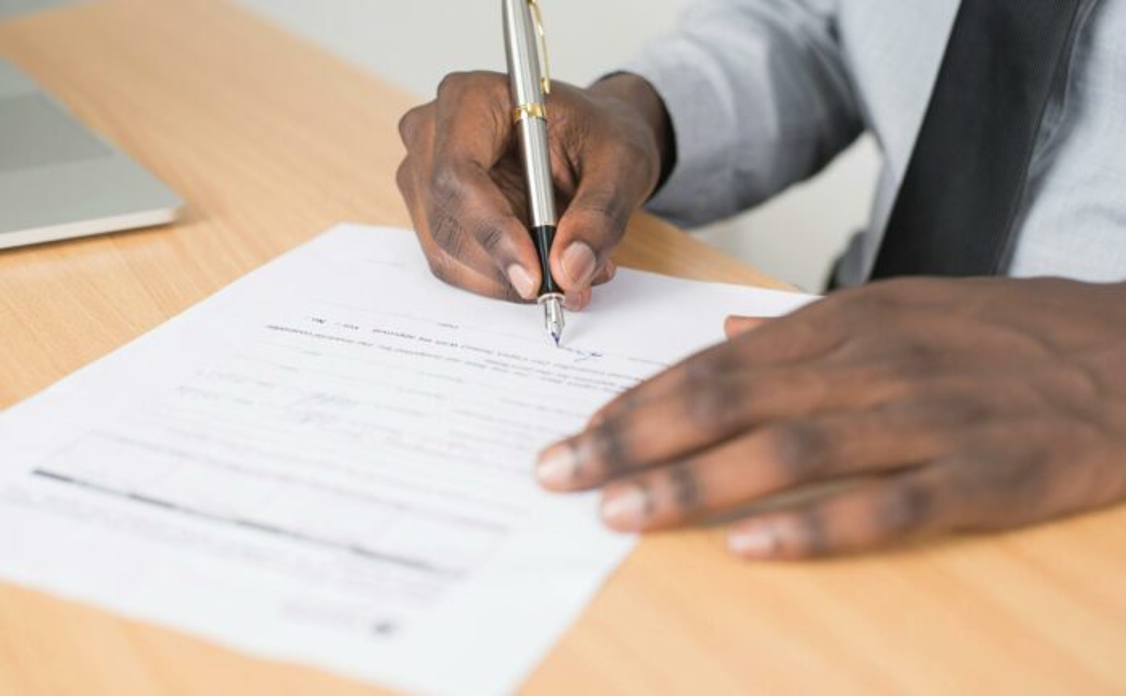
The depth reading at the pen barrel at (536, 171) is 64 cm.
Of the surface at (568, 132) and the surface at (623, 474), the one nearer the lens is the surface at (623, 474).
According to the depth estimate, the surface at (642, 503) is 51 cm from the camera.
